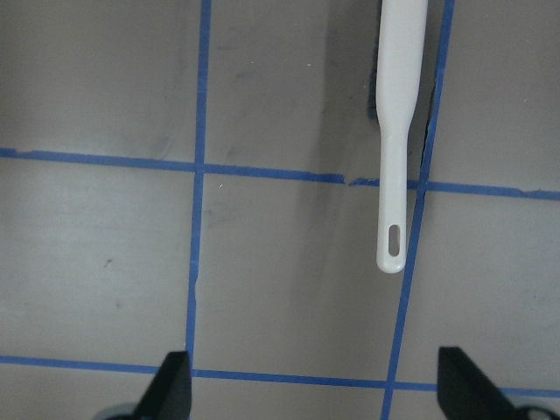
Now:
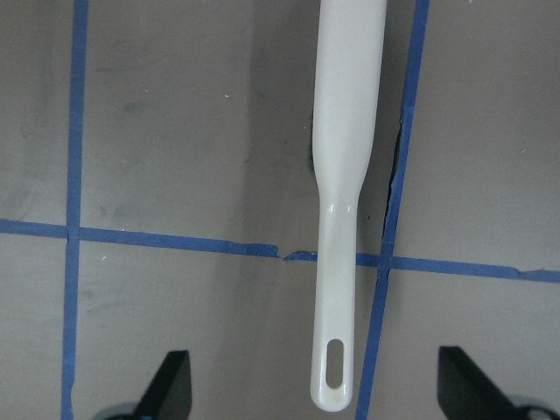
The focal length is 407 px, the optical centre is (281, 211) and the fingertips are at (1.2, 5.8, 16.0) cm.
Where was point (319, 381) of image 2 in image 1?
[383, 253]
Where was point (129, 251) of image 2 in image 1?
[238, 180]
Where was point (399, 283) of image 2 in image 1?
[432, 201]
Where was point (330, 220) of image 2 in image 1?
[389, 146]
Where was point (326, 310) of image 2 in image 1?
[388, 205]
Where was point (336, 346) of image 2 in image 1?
[395, 229]
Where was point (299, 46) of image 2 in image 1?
[361, 26]
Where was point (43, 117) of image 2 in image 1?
[178, 84]
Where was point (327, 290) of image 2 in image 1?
[388, 193]
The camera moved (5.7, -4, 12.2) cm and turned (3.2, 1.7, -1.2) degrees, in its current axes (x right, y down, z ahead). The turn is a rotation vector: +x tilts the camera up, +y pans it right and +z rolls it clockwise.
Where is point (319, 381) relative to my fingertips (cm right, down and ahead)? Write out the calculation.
Match in image 1: (383, 253)
Lens distortion: small
Without the rotation = (383, 253) rotated by (-3.2, -1.7, 1.2) degrees = (370, 278)
Disparity in y = 278 − 381 = -103 px
Pixels from centre = 278 − 211 = 67 px
Depth = (focal length × move down − pixels from centre × move ahead) ÷ disparity = (407 × (-4) − 67 × 12.2) ÷ (-103) = (-1628 − 817.4) ÷ (-103) = -2445.4 ÷ (-103) = 23.7 cm
Right of the camera = (x − centre x) × depth ÷ focal length = (319 − 281) × 23.7 ÷ 407 = 2.2 cm
Down from the camera = (y − centre y) × depth ÷ focal length = (381 − 211) × 23.7 ÷ 407 = 9.9 cm
From the fingertips = (right, down, depth) − fingertips = (2.2, 9.9, 23.7) − (1.2, 5.8, 16.0) = (1.0, 4.1, 7.7) cm
Between the fingers? no
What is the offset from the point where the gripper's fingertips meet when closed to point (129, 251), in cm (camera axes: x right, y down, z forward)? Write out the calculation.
Match in image 1: (238, 180)
Lens distortion: small
Without the rotation = (238, 180) rotated by (-3.2, -1.7, 1.2) degrees = (226, 202)
Disparity in x = 226 − 129 = 97 px
Pixels from centre = 226 − 281 = -55 px
Depth = (focal length × move right − pixels from centre × move ahead) ÷ disparity = (407 × 5.7 − (-55) × 12.2) ÷ 97 = (2319.9 − (-671)) ÷ 97 = 2990.9 ÷ 97 = 30.8 cm
Right of the camera = (x − centre x) × depth ÷ focal length = (129 − 281) × 30.8 ÷ 407 = -11.5 cm
Down from the camera = (y − centre y) × depth ÷ focal length = (251 − 211) × 30.8 ÷ 407 = 3.0 cm
From the fingertips = (right, down, depth) − fingertips = (-11.5, 3.0, 30.8) − (1.2, 5.8, 16.0) = (-12.7, -2.8, 14.8) cm
Between the fingers? no
